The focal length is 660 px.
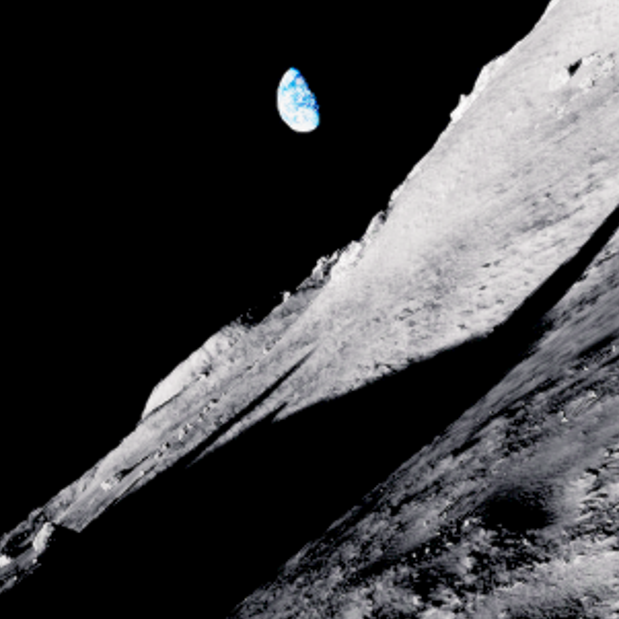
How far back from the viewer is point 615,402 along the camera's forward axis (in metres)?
4.82

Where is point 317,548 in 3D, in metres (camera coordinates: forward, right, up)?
(9.60, 0.13, -3.65)

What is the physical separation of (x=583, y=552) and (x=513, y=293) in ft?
111

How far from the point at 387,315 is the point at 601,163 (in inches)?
837

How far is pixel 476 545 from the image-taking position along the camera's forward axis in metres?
4.10

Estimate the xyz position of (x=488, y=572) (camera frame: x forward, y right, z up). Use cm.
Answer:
(365, 104, -154)

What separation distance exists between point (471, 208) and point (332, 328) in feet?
72.4

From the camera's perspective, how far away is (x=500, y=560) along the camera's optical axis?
3675 mm

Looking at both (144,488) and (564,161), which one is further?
(144,488)

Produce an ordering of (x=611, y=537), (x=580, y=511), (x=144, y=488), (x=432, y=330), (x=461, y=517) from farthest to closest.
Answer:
(x=144, y=488)
(x=432, y=330)
(x=461, y=517)
(x=580, y=511)
(x=611, y=537)

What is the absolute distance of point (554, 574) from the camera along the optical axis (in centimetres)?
312

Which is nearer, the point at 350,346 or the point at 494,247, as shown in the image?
the point at 494,247

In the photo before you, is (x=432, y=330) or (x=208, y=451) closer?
(x=432, y=330)

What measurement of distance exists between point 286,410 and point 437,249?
70.9ft

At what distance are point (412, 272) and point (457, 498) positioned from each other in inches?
2411

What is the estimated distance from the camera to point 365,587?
498 cm

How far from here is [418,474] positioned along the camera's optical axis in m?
8.98

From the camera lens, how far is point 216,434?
245ft

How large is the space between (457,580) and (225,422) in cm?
7538

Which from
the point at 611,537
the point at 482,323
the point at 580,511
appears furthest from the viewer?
the point at 482,323

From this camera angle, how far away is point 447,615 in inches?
138

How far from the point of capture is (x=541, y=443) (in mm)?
5267

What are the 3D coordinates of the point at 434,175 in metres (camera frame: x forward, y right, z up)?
(82.31, 15.05, 15.36)
